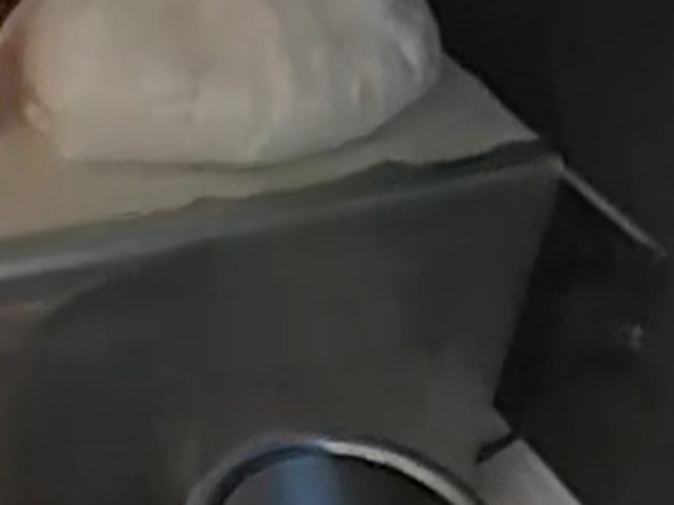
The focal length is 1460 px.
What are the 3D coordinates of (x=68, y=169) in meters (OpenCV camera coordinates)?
(-0.113, -0.035, 0.610)

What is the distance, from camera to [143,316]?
59.4cm

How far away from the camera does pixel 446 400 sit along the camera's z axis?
73.3cm

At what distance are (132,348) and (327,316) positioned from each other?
3.46 inches

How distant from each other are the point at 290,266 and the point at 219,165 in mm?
52

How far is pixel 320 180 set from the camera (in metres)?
0.634

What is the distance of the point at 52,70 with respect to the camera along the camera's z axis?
609 mm

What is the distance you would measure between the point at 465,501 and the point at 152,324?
14.5cm

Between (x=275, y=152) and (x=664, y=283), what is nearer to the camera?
(x=275, y=152)

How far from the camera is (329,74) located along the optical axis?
605 millimetres

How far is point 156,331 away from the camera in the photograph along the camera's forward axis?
0.607 metres

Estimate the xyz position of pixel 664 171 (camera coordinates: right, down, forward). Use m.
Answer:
(0.149, -0.037, 0.691)

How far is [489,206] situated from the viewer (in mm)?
654

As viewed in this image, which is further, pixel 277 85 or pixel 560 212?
pixel 560 212

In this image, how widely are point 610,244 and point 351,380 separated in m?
0.138

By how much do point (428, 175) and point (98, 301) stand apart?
6.29 inches

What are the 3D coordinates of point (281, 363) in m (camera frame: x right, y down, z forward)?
(-0.025, 0.049, 0.651)

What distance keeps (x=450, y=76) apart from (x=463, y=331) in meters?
0.116

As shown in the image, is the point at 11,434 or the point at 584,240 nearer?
the point at 11,434

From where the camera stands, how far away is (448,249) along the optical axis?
0.651m

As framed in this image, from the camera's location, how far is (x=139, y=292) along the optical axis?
1.918 feet
